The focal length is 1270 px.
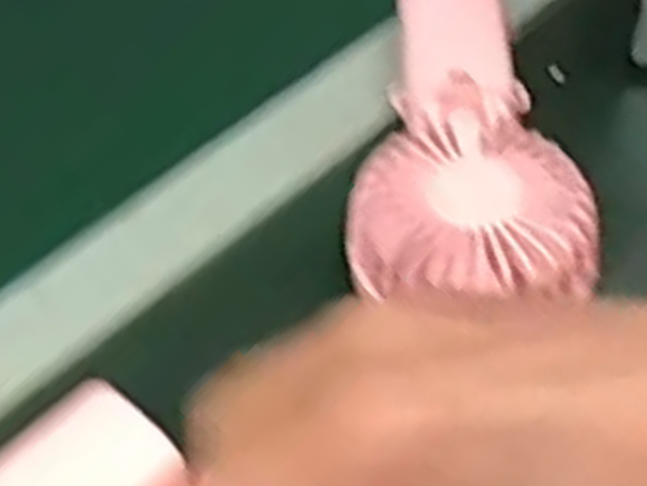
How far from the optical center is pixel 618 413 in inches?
11.01

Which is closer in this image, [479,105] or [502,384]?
[502,384]

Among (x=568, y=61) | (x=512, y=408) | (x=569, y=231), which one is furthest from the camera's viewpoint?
(x=568, y=61)

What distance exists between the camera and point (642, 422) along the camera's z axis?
28.0cm

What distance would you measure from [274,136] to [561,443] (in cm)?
27.1

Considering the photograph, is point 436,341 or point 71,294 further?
point 71,294

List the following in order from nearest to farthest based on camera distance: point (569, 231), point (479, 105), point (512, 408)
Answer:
point (512, 408), point (569, 231), point (479, 105)

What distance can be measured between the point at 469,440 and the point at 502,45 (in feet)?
0.874

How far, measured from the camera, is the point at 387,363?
0.284 metres

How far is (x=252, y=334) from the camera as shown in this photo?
1.597 feet

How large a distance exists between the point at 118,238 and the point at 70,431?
0.102 metres

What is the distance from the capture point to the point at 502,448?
0.908 feet

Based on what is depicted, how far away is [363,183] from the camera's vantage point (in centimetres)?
46.2

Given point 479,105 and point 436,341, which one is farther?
point 479,105

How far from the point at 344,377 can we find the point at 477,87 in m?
0.236

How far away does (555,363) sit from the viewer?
11.19 inches

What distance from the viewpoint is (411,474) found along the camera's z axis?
27.9 cm

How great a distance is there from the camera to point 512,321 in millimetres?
297

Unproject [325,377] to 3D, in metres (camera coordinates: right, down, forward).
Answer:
(0.000, 0.030, 0.284)

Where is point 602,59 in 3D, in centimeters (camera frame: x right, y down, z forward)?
(11.9, -7.8, 53.9)

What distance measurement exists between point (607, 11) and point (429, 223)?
5.69 inches

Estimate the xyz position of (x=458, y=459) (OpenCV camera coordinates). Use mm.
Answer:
(29, 46, 277)
